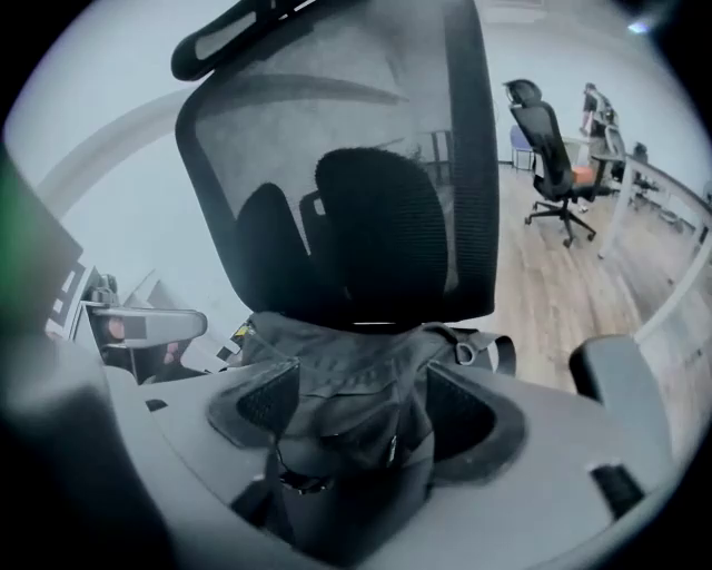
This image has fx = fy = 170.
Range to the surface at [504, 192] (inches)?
Maybe 55 in.
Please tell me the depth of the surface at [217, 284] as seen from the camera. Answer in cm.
Roughly 86 cm.
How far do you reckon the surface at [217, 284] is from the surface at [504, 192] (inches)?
Around 110 in.
